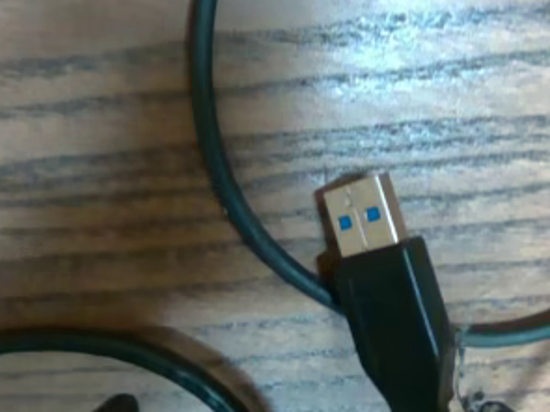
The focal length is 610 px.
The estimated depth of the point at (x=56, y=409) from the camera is 12cm.
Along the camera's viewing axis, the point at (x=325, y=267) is 11cm out.
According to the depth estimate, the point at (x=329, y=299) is 11cm from the camera.
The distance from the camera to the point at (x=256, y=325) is 12cm.
